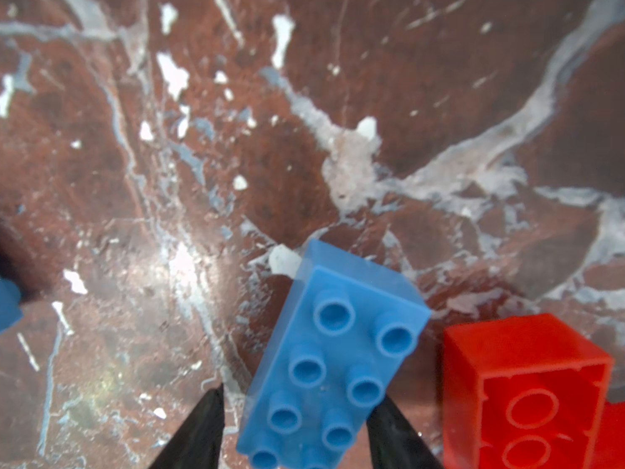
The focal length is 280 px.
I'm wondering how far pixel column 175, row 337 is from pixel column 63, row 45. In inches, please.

approximately 3.2 in

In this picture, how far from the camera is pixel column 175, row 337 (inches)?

approximately 3.6 in

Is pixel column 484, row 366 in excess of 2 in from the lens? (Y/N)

Y

